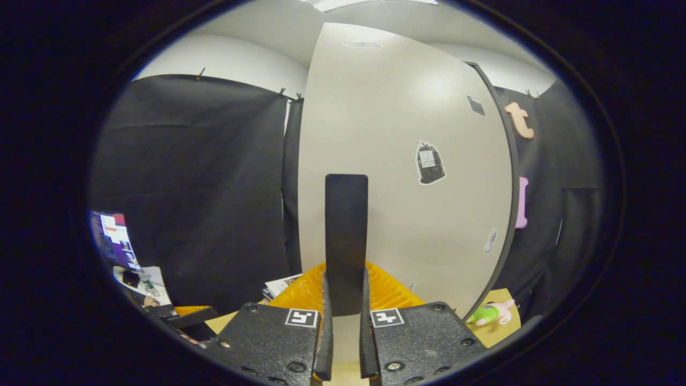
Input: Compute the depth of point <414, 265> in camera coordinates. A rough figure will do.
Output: About 14cm.
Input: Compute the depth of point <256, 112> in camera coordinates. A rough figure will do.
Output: About 91cm.
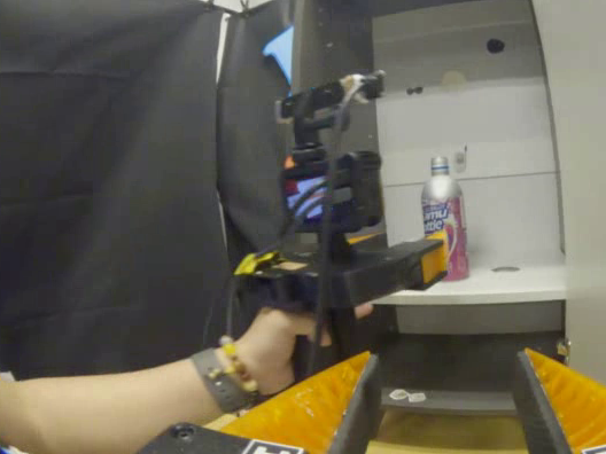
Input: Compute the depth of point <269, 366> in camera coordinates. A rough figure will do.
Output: About 26cm.
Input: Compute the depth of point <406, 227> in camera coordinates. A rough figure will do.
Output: About 72cm.
